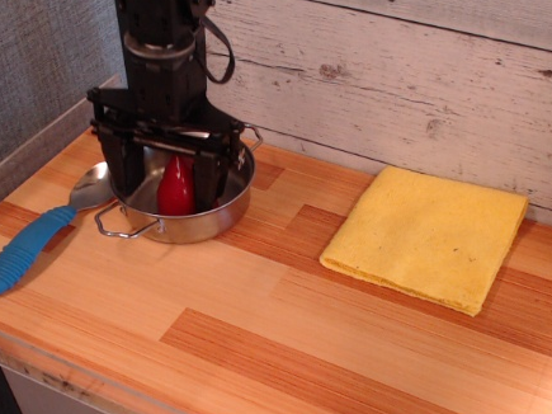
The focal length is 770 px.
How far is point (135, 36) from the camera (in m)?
0.427
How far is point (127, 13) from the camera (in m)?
0.418
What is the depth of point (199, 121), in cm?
46.0
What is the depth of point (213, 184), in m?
0.478
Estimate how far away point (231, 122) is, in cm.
46.1
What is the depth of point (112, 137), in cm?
47.6
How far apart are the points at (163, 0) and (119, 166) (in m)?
0.119
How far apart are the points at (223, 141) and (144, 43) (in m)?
0.074
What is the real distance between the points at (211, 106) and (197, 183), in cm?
4.8
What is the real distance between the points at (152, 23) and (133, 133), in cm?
8.2
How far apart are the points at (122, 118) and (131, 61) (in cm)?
5.2
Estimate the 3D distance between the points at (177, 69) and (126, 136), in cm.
6.8
